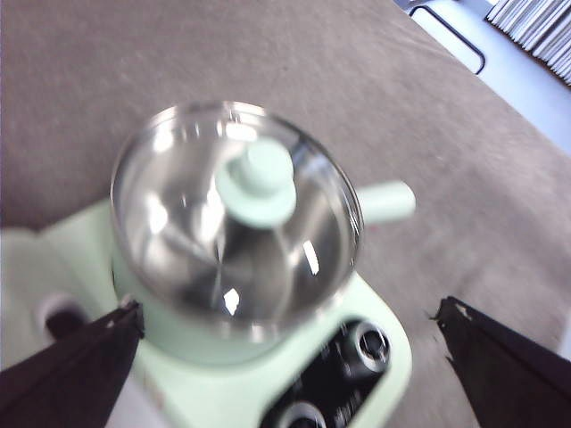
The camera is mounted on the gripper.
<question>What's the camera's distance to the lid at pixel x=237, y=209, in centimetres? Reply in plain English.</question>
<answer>The camera sees the lid at pixel x=237, y=209 at a depth of 22.7 cm.</answer>
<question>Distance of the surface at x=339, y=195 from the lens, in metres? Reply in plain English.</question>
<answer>The surface at x=339, y=195 lies at roughly 0.288 m from the camera.</answer>
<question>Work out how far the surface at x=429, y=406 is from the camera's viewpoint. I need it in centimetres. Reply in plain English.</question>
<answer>The surface at x=429, y=406 appears at a camera distance of 38.2 cm.</answer>
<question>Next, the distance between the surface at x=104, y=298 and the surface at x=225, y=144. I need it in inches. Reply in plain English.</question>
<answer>The Euclidean distance from the surface at x=104, y=298 to the surface at x=225, y=144 measures 5.2 in.</answer>
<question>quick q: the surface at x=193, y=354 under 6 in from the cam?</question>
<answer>no</answer>
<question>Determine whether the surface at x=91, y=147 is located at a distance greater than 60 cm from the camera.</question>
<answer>no</answer>
